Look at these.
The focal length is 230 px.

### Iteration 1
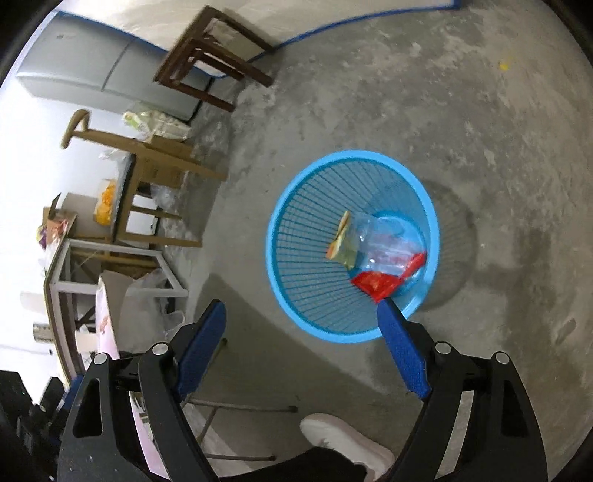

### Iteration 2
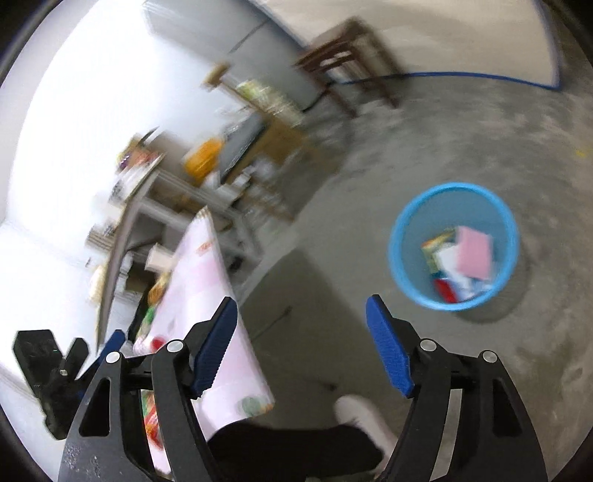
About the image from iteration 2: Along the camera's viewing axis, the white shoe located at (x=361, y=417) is 474mm out.

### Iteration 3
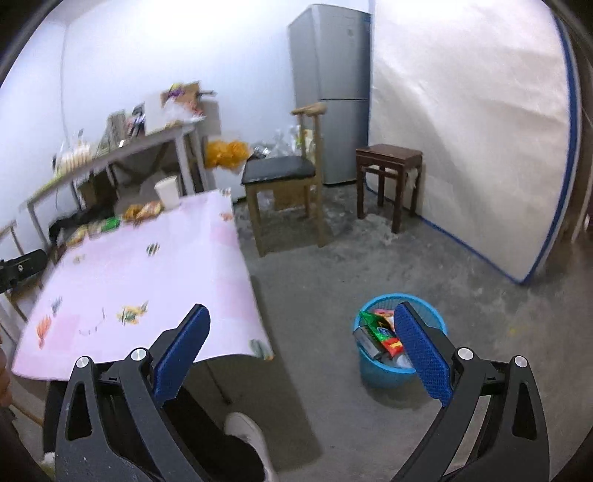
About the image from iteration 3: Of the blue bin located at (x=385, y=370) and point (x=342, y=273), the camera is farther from point (x=342, y=273).
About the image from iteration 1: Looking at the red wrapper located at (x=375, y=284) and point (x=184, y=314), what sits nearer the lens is the red wrapper located at (x=375, y=284).
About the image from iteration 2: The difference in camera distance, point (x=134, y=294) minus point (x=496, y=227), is 1263mm.
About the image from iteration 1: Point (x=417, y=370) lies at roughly 65mm from the camera.
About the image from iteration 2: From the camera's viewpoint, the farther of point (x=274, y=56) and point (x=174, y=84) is point (x=174, y=84).
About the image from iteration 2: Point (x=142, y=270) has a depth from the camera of 1751mm.
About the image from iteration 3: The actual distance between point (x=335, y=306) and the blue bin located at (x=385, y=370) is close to 446mm.
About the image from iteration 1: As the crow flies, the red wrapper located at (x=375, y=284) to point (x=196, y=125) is 1584mm.
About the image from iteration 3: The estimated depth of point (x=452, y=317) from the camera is 726mm.
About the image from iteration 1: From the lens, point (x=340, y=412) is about 489mm away.
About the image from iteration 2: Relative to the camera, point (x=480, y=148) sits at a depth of 529mm.
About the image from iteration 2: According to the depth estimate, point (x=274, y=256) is 1116mm from the camera.
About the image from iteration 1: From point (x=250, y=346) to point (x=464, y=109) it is 950mm.
